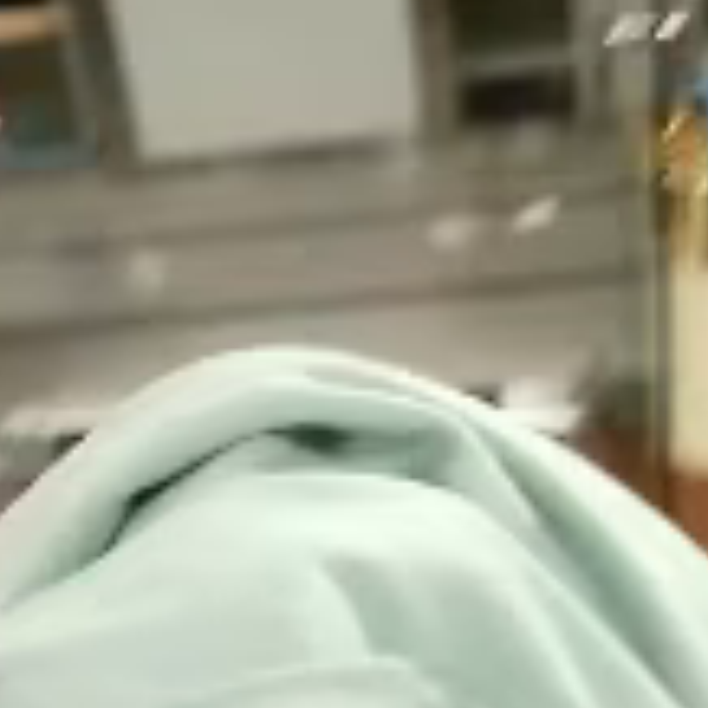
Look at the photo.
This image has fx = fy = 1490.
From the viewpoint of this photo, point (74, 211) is 2.26 m away.
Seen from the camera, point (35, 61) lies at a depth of 2.14 m.
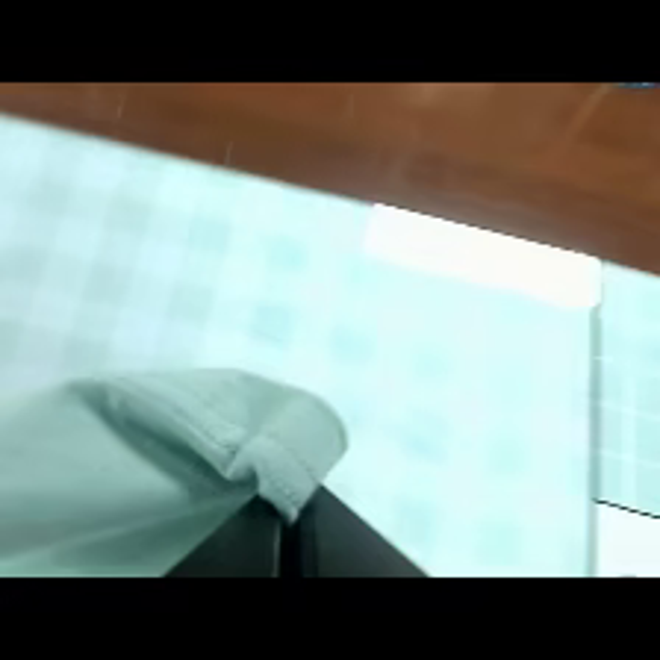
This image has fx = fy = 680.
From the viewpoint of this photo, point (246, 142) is 1.36 m away.
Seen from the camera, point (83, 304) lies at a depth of 0.63 m.
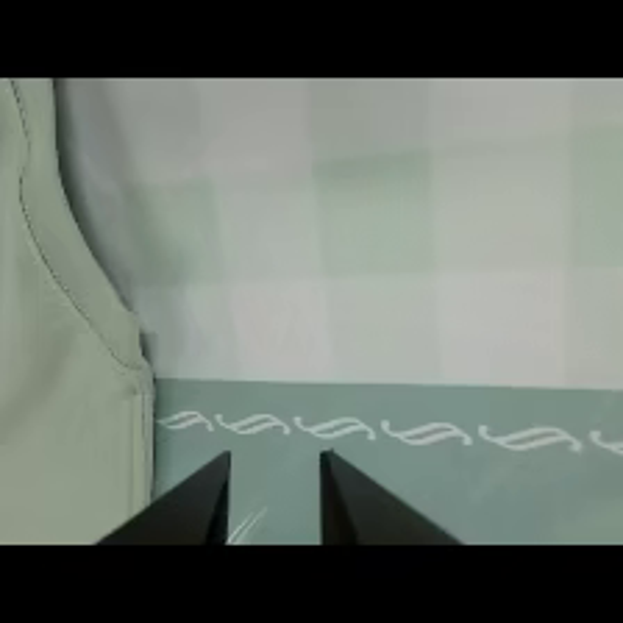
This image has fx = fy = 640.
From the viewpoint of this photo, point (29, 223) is 0.28 m away.
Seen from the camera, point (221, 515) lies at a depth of 0.17 m.
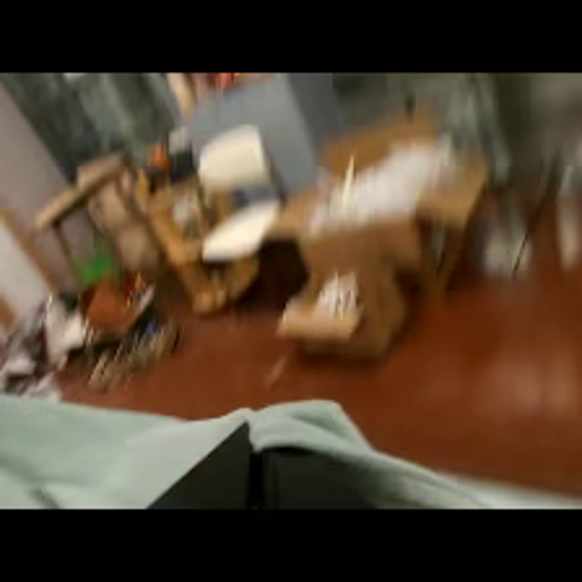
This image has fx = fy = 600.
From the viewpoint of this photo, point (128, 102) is 3.36 m away.
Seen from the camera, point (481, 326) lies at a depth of 1.76 m.
